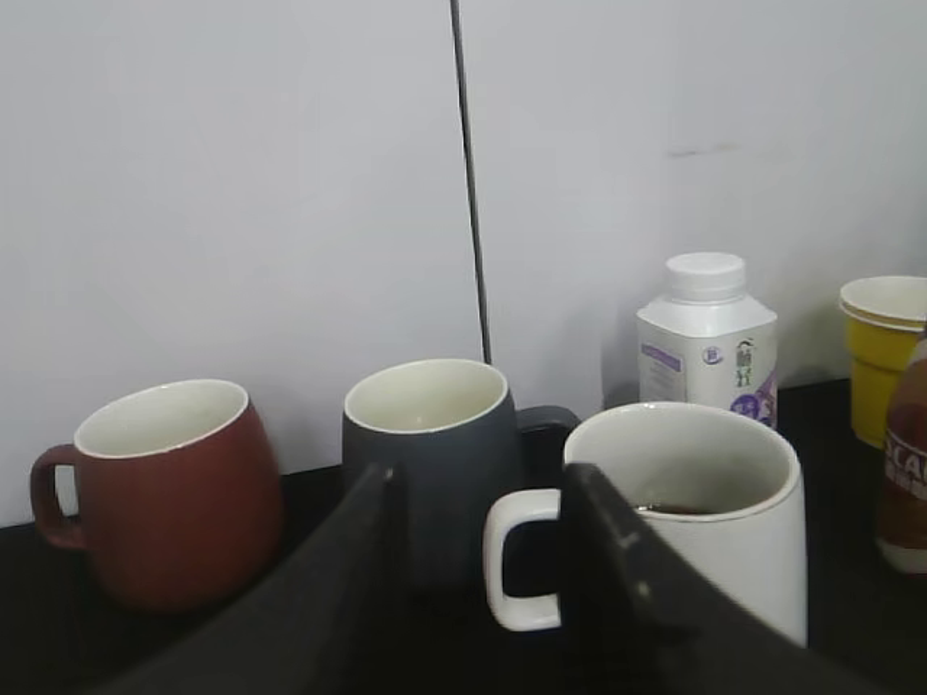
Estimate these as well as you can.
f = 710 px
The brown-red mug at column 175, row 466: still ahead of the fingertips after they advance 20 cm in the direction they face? No
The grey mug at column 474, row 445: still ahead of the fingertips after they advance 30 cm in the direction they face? No
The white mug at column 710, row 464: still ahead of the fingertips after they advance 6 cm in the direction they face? Yes
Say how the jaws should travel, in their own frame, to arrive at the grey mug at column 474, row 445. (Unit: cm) right by 0.1, then down by 8.3, then forward by 16.8
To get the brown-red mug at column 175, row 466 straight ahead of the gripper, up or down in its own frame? down
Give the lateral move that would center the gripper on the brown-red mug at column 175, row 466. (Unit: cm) left by 12.9
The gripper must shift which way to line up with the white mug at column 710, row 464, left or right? right
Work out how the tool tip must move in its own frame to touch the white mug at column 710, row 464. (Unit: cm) right by 8.7, then down by 6.7, then forward by 12.9
